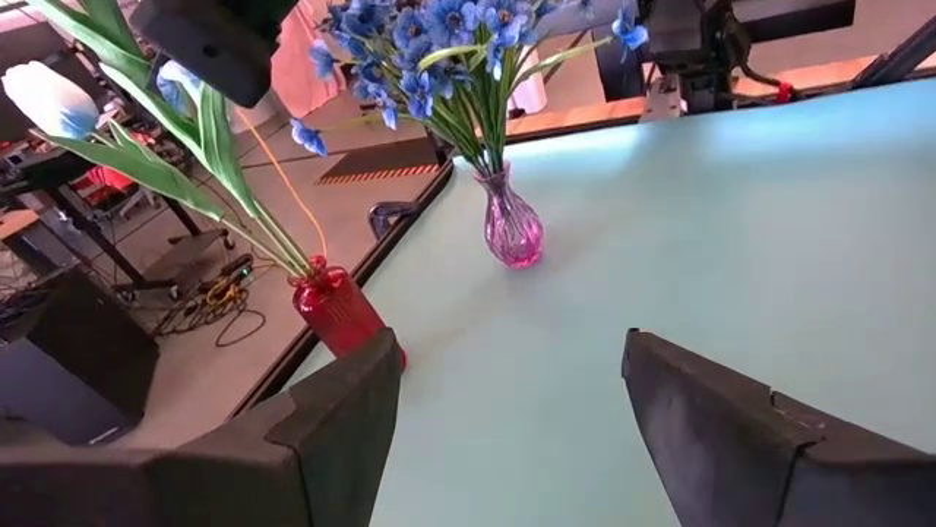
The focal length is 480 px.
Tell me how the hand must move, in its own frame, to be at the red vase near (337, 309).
Left by 12.2 cm; down by 10.9 cm; forward by 25.6 cm
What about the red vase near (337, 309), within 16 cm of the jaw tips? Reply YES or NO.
NO
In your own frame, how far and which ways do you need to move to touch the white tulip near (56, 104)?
Left by 23.6 cm; up by 5.2 cm; forward by 17.1 cm
